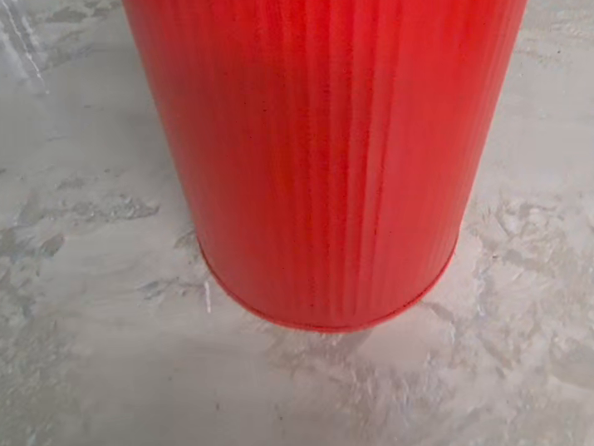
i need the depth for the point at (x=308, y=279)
173 millimeters
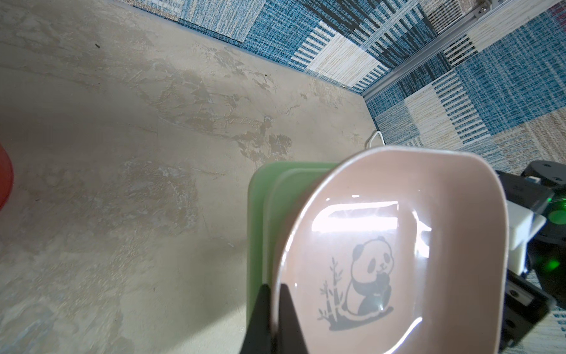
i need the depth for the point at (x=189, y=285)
217 millimeters
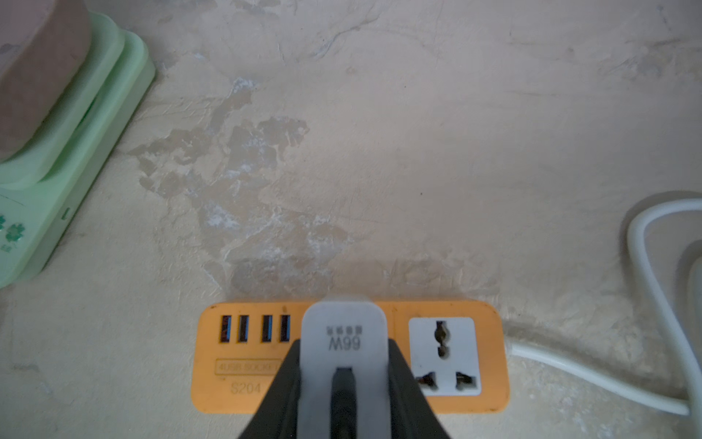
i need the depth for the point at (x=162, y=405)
151 millimeters
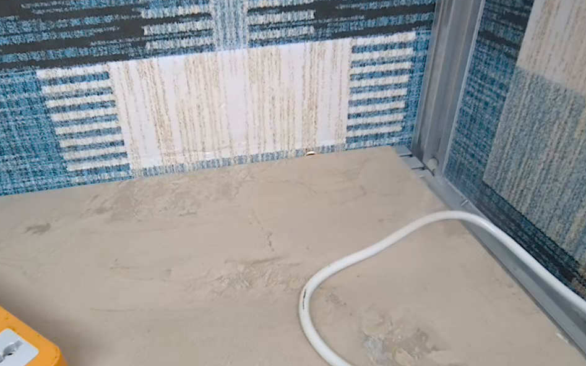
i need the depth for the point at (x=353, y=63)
494 millimeters
